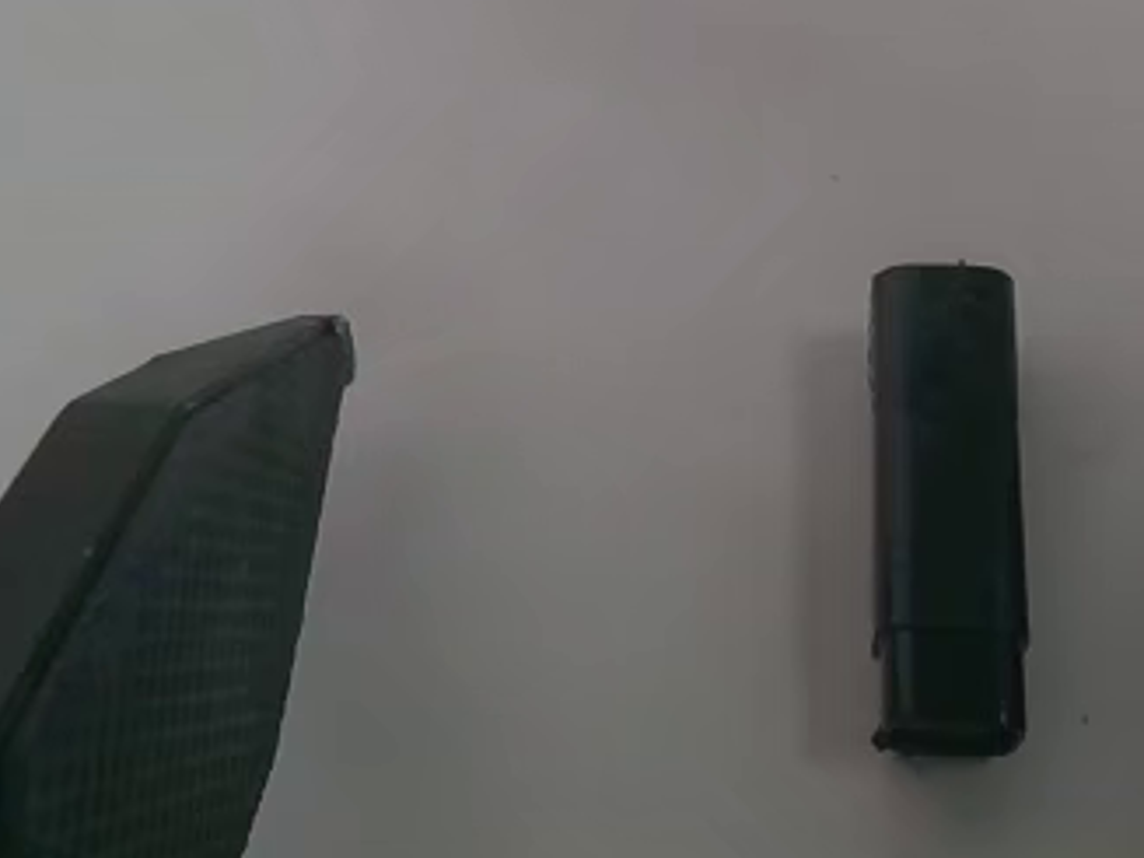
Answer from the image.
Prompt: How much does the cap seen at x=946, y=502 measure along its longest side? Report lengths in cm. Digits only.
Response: 3

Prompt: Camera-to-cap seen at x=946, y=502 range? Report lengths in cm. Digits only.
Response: 9

